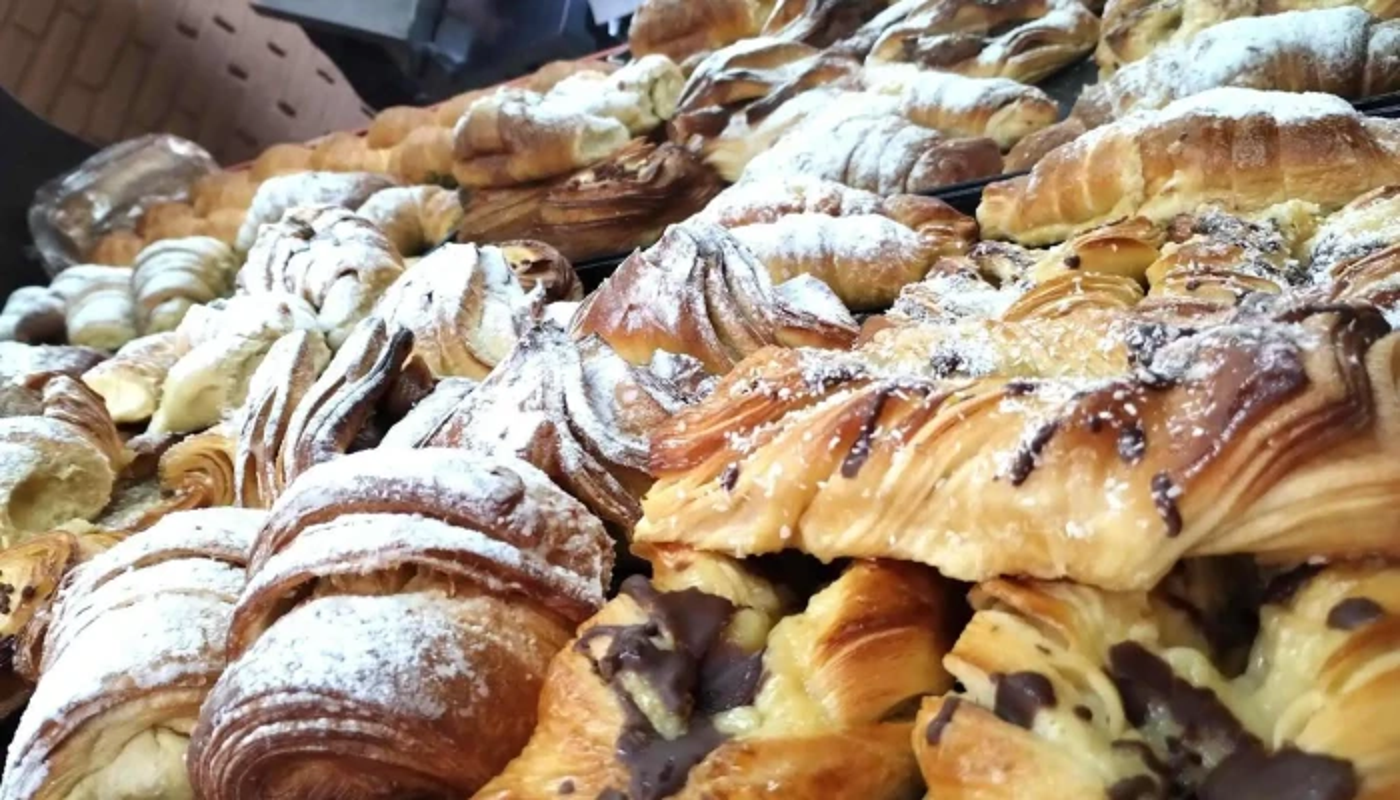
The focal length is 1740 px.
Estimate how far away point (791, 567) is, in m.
0.543
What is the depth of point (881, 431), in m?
0.517
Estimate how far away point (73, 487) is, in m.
0.876
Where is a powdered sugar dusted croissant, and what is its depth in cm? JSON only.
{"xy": [565, 421], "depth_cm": 65.8}
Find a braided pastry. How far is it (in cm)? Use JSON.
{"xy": [709, 303], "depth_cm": 74.9}
